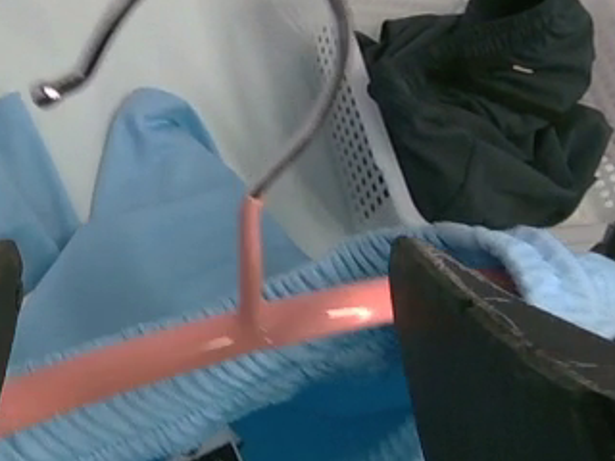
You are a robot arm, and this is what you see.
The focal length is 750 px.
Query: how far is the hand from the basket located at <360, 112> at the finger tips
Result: Approximately 386 mm.
